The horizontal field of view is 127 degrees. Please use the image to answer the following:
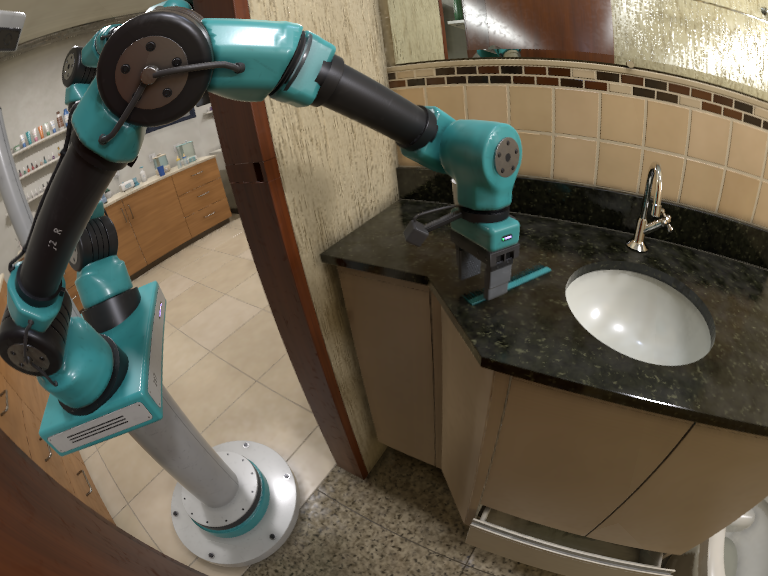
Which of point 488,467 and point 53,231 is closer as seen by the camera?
point 53,231

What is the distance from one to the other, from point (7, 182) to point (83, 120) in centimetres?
47.1

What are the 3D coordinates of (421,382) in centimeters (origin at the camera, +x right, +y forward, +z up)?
(8.8, 79.3, -22.2)

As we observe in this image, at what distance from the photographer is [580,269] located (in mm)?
551

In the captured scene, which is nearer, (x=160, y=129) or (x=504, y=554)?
(x=504, y=554)

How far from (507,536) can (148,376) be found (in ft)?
2.792

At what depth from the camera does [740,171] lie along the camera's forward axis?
1.365 ft

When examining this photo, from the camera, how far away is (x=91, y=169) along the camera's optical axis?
0.248 meters

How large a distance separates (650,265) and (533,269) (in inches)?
9.91

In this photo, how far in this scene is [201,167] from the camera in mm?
3162

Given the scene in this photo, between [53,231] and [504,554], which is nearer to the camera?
[53,231]

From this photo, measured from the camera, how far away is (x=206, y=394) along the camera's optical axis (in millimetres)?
1553

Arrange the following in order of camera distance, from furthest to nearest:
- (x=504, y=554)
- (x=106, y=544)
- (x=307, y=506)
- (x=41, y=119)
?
(x=41, y=119), (x=307, y=506), (x=504, y=554), (x=106, y=544)

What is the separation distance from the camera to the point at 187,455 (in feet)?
2.571

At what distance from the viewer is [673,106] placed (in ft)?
1.479

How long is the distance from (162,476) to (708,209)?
203.7cm

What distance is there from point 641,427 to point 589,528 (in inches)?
15.46

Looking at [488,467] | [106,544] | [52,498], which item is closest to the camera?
[52,498]

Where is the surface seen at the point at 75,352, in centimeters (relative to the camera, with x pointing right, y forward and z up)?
(-52.4, 41.8, -10.9)

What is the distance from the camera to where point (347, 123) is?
68.8 centimetres

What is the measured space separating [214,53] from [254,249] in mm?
490

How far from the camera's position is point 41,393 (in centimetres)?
111.5

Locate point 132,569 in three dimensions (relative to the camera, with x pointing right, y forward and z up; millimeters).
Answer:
(-359, 284, -402)
